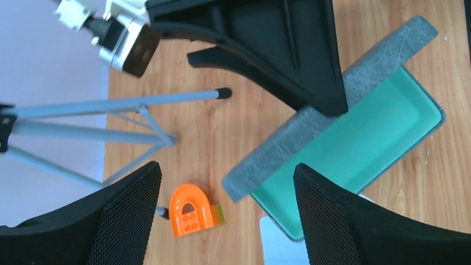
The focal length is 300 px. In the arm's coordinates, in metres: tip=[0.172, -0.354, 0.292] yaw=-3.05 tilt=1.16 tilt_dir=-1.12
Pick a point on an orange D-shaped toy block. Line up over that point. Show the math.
Orange D-shaped toy block: pixel (203, 218)
Going straight down, the gripper lands at: (268, 168)
Offset right in the picture: about -0.251 m
Offset up in the picture: about -0.074 m
Picture right, in the arm's axes = (cos(yaw), sin(yaw)) = (cos(-3.05), sin(-3.05)) = (-0.996, -0.091)
Picture up, in the arm's axes = (-sin(yaw), cos(yaw)) = (0.091, -0.996)
Move = offset right * picture right + offset up * picture up = -0.251 * (-0.996, -0.091) + (-0.074) * (0.091, -0.996) = (0.243, 0.097) m
Goal = tip + move = (0.172, -0.354) + (0.243, 0.097) = (0.415, -0.257) m
Distance to move = sqrt(0.243^2 + 0.097^2) = 0.262 m
Already lined up (within 0.02 m)? 0.262 >= 0.02, so no
